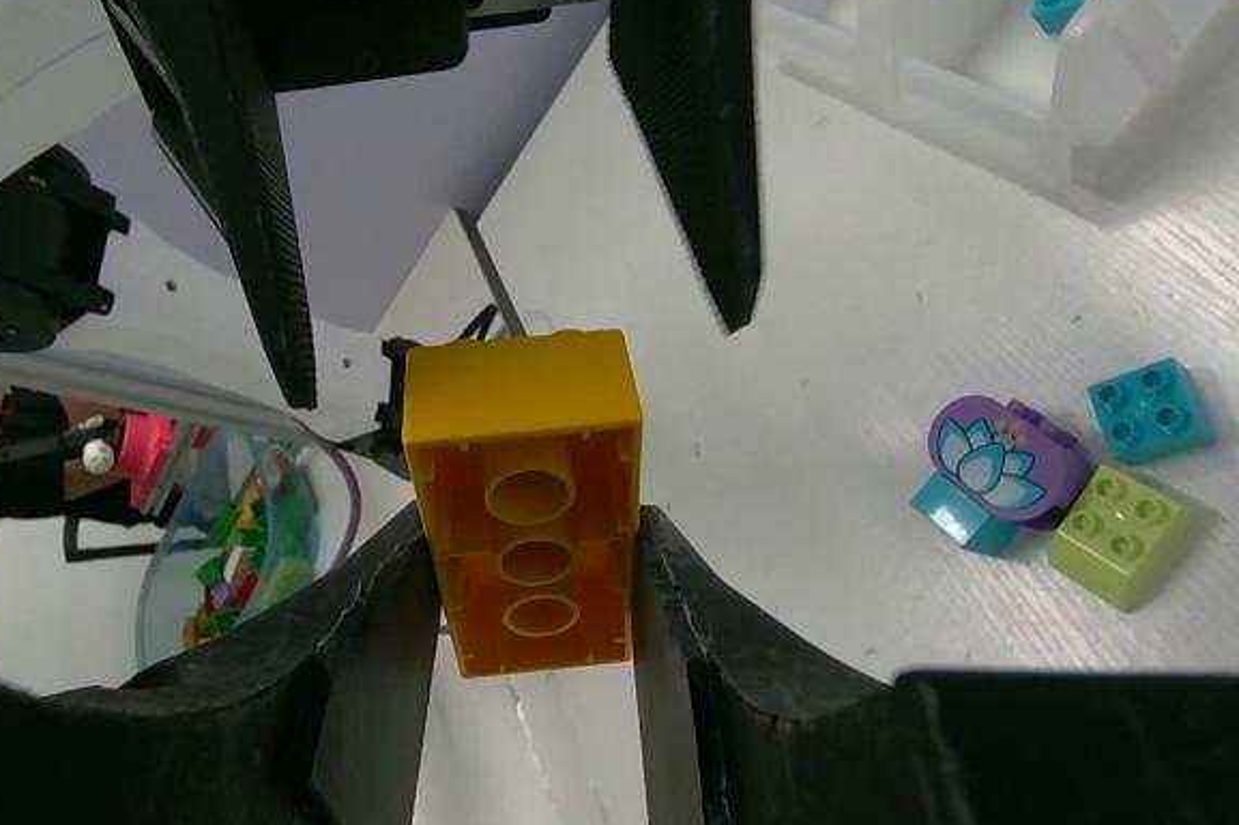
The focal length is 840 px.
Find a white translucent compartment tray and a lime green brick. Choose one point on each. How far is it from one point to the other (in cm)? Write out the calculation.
White translucent compartment tray: at (911, 24), depth: about 40.9 cm
Lime green brick: at (1121, 533), depth: about 31.3 cm
Difference across the image: about 23.9 cm
Depth difference = 40.9 - 31.3 = 9.6 cm
Distance = sqrt(difference across the image^2 + depth difference^2) = sqrt(23.9^2 + 9.6^2) = 25.8 cm
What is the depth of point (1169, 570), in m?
0.318
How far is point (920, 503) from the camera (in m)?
0.369
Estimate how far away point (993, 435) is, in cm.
35.1
